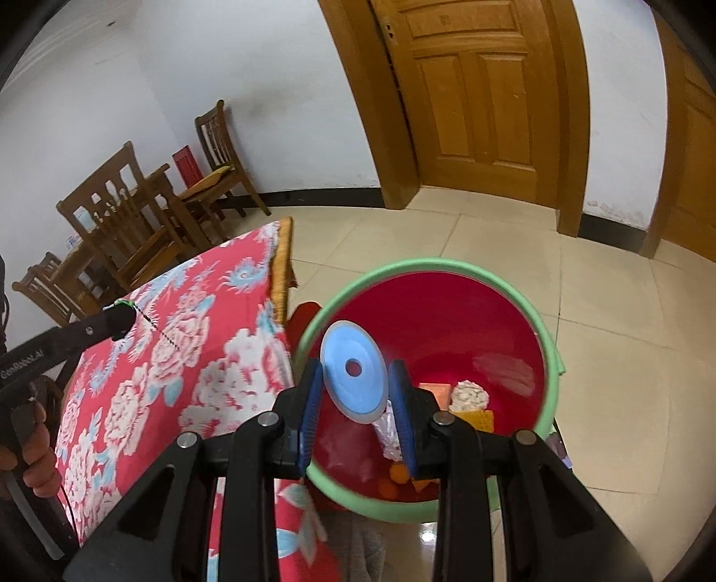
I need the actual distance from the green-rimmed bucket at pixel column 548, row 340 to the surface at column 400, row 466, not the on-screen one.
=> 28 centimetres
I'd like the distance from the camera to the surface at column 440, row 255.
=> 108 centimetres
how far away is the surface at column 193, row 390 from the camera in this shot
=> 23 centimetres
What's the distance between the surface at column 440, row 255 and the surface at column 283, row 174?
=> 119 centimetres
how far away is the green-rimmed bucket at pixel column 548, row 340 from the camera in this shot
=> 18 centimetres
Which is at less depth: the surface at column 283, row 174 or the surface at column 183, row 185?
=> The surface at column 283, row 174
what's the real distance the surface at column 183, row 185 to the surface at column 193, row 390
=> 258 centimetres
